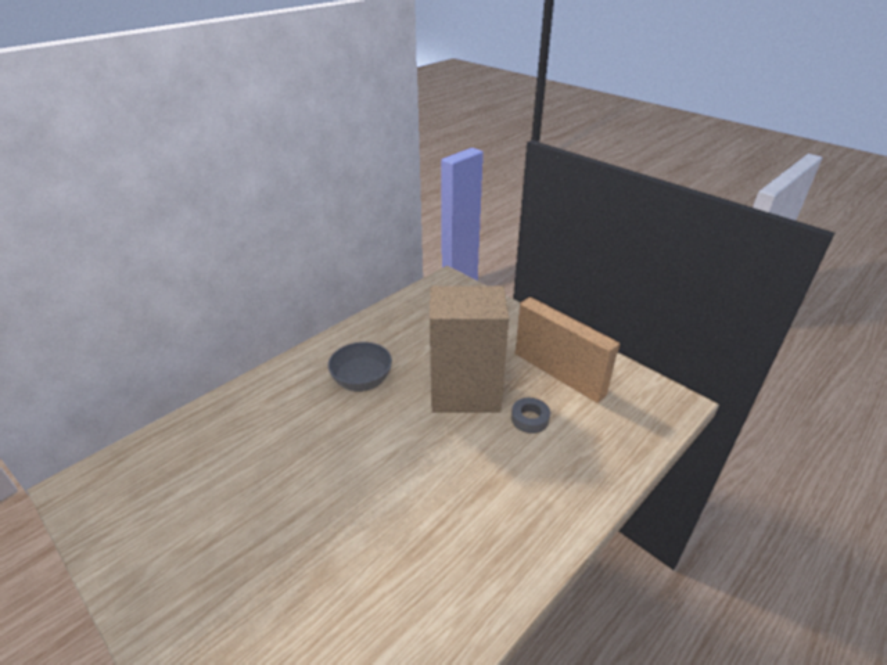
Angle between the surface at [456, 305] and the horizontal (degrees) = 0 deg
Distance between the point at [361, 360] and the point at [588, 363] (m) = 0.388 m
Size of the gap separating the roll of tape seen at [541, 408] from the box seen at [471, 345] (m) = 0.017 m
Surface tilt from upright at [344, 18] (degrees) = 0 deg
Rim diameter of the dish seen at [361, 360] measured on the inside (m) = 0.102 m
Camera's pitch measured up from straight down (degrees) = 52 deg
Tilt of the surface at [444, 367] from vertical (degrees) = 0 deg
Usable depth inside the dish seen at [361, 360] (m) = 0.027 m
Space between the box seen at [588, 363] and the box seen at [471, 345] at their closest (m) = 0.068 m
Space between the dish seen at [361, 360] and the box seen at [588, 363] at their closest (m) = 0.220 m
